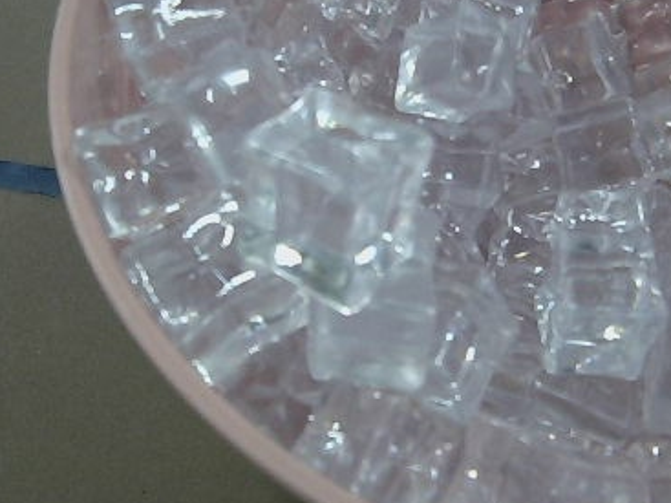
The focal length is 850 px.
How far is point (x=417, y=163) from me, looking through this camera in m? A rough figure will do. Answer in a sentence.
Point (x=417, y=163) appears at a camera distance of 0.16 m.
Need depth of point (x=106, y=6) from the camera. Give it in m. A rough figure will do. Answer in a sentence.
The photo places point (x=106, y=6) at a depth of 0.17 m.
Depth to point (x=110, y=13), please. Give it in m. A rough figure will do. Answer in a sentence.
From the viewpoint of this photo, point (x=110, y=13) is 0.17 m away.
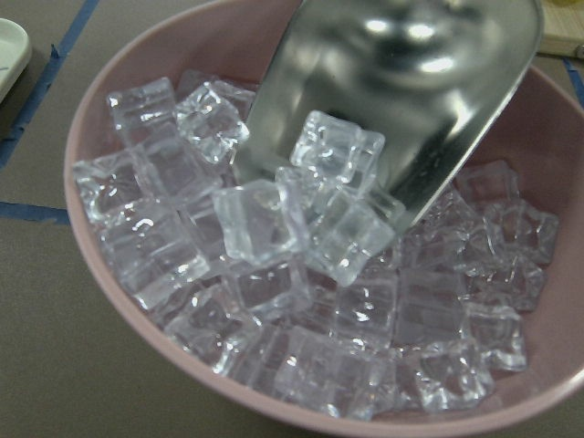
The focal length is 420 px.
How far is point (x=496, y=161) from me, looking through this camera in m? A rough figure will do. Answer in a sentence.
Point (x=496, y=161) appears at a camera distance of 0.22 m.
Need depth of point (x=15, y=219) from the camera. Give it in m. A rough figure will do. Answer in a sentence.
The photo places point (x=15, y=219) at a depth of 0.23 m.
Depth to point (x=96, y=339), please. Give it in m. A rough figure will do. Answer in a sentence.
From the viewpoint of this photo, point (x=96, y=339) is 0.20 m away.
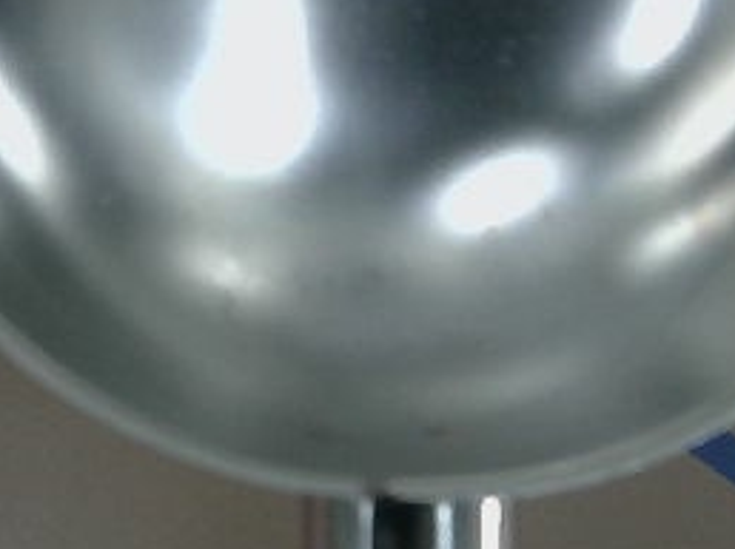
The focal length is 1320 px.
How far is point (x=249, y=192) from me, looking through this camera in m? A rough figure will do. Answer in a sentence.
Point (x=249, y=192) appears at a camera distance of 0.12 m.
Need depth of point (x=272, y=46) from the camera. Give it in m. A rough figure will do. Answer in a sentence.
The photo places point (x=272, y=46) at a depth of 0.12 m.
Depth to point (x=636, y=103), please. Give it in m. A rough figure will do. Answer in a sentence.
From the viewpoint of this photo, point (x=636, y=103) is 0.12 m away.
